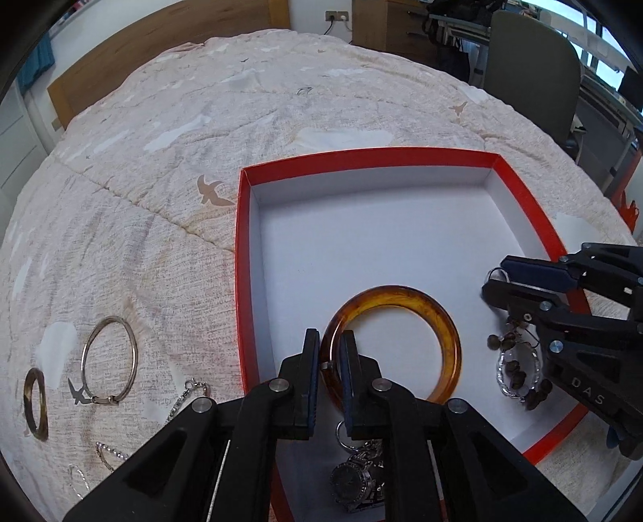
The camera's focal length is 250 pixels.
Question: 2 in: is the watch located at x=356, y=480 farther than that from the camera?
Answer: Yes.

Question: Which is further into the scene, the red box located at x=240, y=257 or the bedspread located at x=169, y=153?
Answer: The bedspread, by depth.

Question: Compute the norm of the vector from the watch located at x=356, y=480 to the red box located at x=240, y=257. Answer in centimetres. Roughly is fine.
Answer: The distance is about 12 cm.

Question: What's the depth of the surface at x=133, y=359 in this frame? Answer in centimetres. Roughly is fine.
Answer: 12 cm.

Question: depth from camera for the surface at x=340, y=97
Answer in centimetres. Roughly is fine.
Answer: Estimated at 30 cm.

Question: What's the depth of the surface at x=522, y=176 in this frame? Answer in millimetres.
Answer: It's about 194 mm away.

